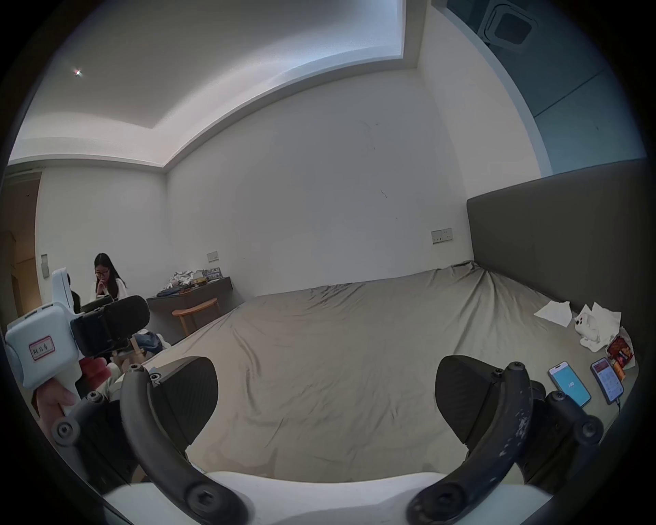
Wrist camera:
[INFO] more distant of point (x=414, y=159) / point (x=188, y=120): point (x=188, y=120)
[INFO] range to point (x=453, y=148): 3.9 feet
[INFO] straight-line distance point (x=414, y=159) to point (x=453, y=148): 1.2 feet
